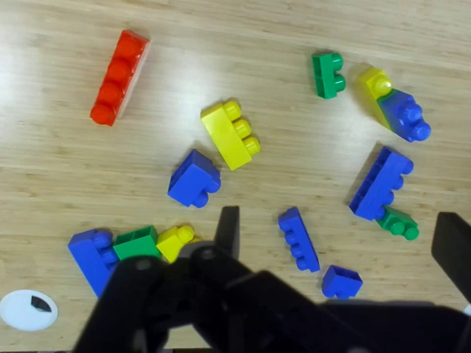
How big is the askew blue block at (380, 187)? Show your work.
Real size ≈ 13.0 cm
Edges: (362, 217), (400, 154)
Size in the image = √((400 − 362)² + (217 − 154)²) = 74 px
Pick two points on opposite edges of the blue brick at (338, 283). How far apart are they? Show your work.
Real size ≈ 7.4 cm
Edges: (323, 279), (359, 289)
Size in the image = √((359 − 323)² + (289 − 279)²) = 37 px
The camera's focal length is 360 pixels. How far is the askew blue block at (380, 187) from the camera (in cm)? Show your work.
Depth = focal length × real size ÷ size in the image = 360 × 13.0 ÷ 74 = 63.2 cm
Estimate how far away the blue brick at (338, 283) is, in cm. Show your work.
Depth = focal length × real size ÷ size in the image = 360 × 7.4 ÷ 37 = 72.0 cm
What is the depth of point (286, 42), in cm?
52.9
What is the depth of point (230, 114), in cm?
53.5
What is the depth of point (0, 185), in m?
0.549
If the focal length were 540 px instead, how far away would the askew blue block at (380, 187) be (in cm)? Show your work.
Depth = focal length × real size ÷ size in the image = 540 × 13.0 ÷ 74 = 94.9 cm
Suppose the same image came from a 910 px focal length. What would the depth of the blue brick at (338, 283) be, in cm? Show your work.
Depth = focal length × real size ÷ size in the image = 910 × 7.4 ÷ 37 = 182.0 cm
